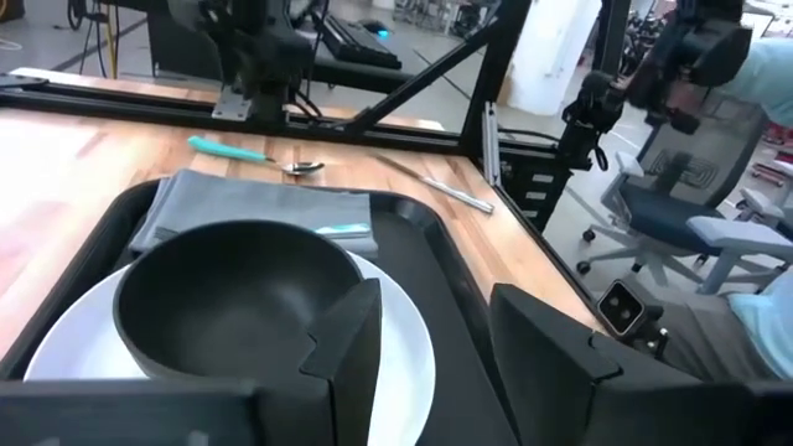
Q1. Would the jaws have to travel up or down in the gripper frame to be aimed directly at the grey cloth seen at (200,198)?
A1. Down.

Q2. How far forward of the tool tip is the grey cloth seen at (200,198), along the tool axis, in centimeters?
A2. 34.4 centimeters.

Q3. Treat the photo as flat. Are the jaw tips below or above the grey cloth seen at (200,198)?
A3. Below.

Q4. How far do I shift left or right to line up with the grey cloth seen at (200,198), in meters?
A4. 0.241 meters left.

